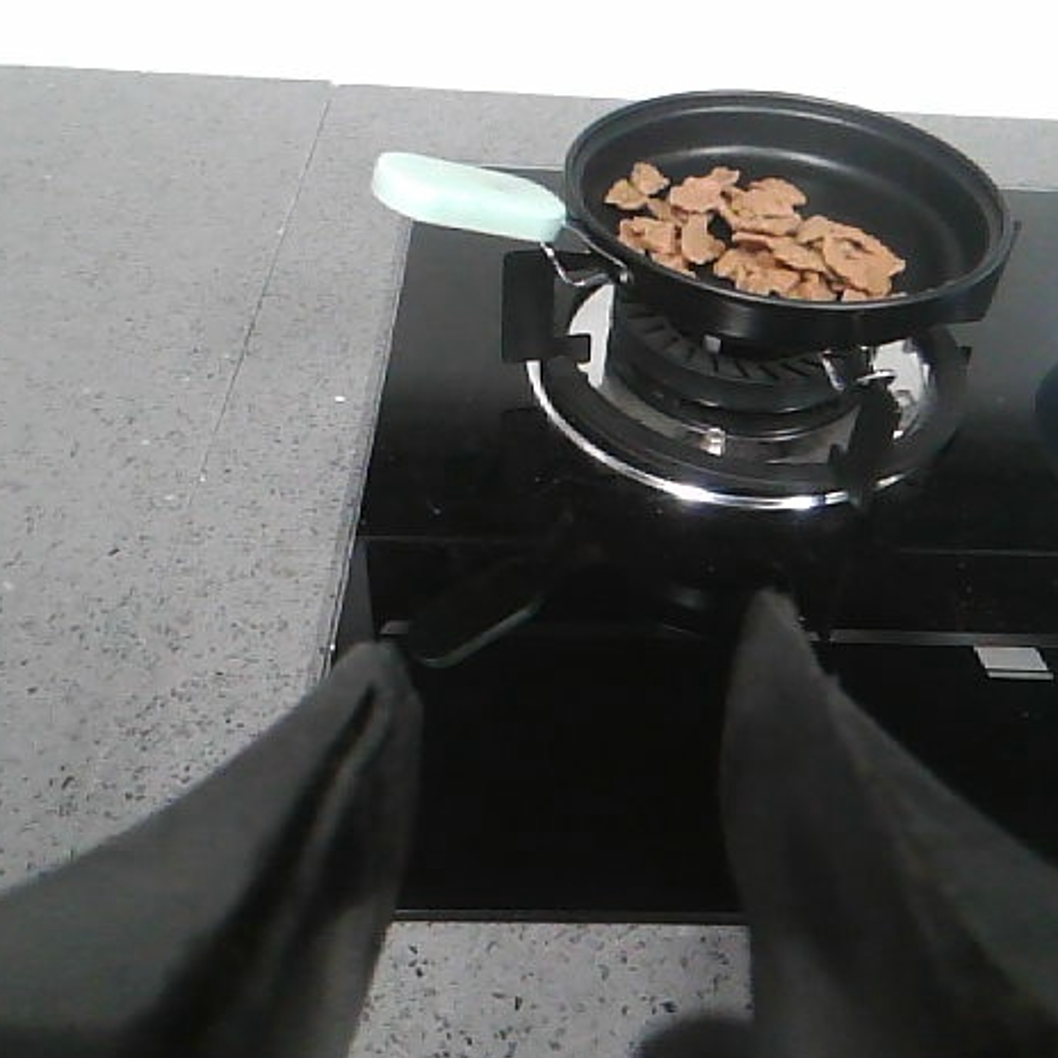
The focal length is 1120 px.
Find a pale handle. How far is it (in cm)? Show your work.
Position in the image: (470, 197)
Endpoints: (373, 179), (563, 218)
Apparent size = √((563 − 373)² + (218 − 179)²) = 194 px
Physical size ≈ 6.1 cm
Depth = focal length × physical size / apparent size = 1120 × 6.1 / 194 = 35.2 cm
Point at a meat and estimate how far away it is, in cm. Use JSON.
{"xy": [751, 231], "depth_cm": 42.2}
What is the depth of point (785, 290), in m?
0.398
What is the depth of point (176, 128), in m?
0.614
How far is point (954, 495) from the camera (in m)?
0.429
